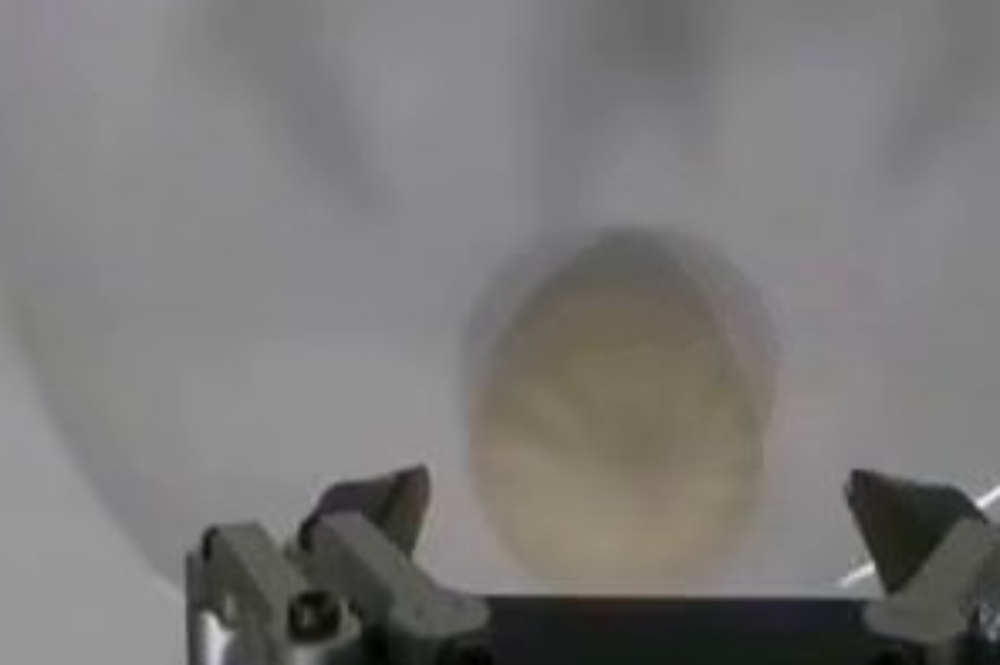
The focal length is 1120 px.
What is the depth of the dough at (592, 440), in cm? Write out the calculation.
Actual size: about 8.0 cm
Edges: (474, 440), (758, 440)
Size in pixels = 758 - 474 = 284 px
Depth = focal length * actual size / size in pixels = 1120 * 8.0 / 284 = 31.5 cm
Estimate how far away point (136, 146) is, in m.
0.286
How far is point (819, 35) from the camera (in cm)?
31.5
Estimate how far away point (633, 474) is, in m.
0.314
